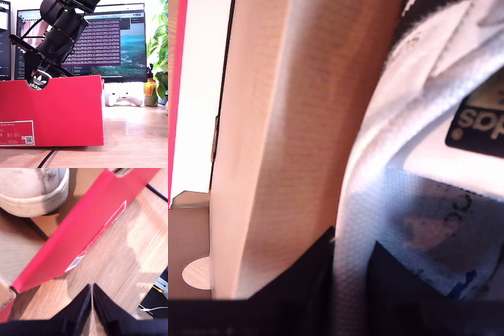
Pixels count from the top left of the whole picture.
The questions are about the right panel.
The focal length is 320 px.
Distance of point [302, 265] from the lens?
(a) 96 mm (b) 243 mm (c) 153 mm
(a) 96 mm
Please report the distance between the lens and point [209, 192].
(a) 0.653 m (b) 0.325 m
(b) 0.325 m
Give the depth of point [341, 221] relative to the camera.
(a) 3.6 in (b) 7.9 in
(a) 3.6 in
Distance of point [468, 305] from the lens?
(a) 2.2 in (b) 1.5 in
(a) 2.2 in
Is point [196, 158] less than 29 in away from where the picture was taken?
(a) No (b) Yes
(b) Yes
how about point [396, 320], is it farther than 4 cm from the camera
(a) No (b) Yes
(b) Yes
